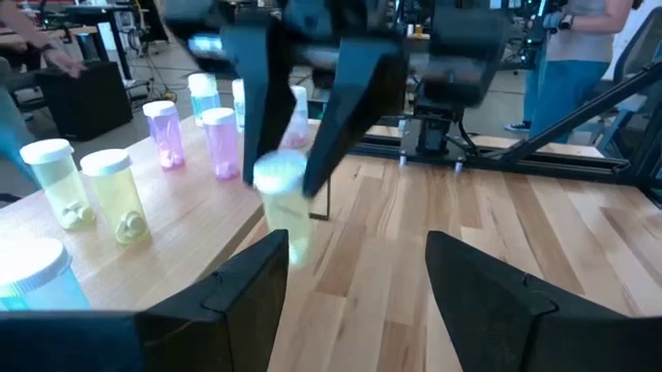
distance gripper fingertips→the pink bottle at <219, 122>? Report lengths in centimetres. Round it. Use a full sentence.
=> The gap from the gripper tips to the pink bottle at <219, 122> is around 21 centimetres.
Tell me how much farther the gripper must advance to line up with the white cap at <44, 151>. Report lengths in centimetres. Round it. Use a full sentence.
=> Ignoring sideways offset, the white cap at <44, 151> is ahead of the fingertips along the tool axis by 12 centimetres.
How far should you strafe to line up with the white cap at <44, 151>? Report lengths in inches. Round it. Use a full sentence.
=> Taken left-right from the claw, the white cap at <44, 151> is located 8 inches to the left.
